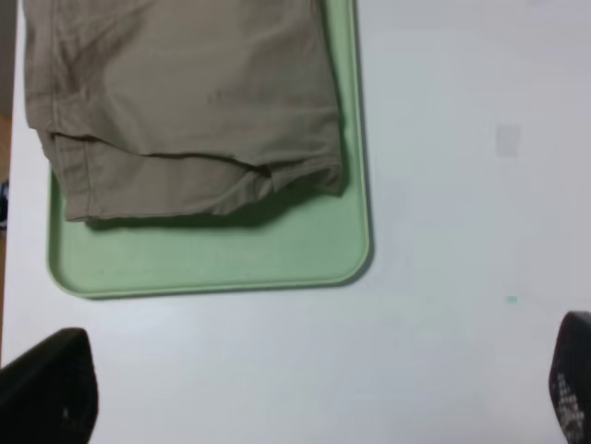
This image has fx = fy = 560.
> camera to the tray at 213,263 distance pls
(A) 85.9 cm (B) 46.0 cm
B
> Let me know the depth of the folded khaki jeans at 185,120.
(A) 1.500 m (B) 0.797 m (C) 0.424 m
C
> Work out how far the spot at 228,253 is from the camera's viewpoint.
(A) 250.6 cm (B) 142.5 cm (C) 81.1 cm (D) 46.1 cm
D
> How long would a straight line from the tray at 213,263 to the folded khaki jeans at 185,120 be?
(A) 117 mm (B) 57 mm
A
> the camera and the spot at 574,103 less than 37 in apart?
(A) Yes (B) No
A
